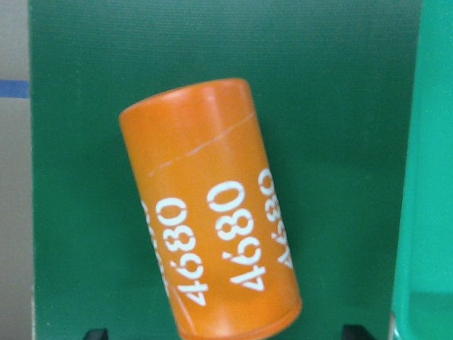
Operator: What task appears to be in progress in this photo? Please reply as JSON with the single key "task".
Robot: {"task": "The gripper appears to be positioned to pick up the cylinder lying on the green surface."}
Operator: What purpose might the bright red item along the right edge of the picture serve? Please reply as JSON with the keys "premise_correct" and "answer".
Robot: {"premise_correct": false, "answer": "The item along the right edge is teal green, not bright red, and its purpose is not clear from the photo."}
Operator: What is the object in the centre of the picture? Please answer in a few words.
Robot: An orange cylinder marked 4680
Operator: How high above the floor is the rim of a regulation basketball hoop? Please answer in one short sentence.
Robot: The rim of a regulation basketball hoop is about 3.05 metres (10 feet) above the floor.
Operator: Can you tell me how I should move the hand, sideways, vertically and forward or back, to get to the orange cylinder at (209, 210)? Reply in plain English.
Robot: 0.7 centimetres to the left, 5.9 centimetres up and 3.6 centimetres back from the fingertips.
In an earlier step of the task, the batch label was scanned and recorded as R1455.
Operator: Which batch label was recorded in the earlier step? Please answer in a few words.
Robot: Batch label R1455
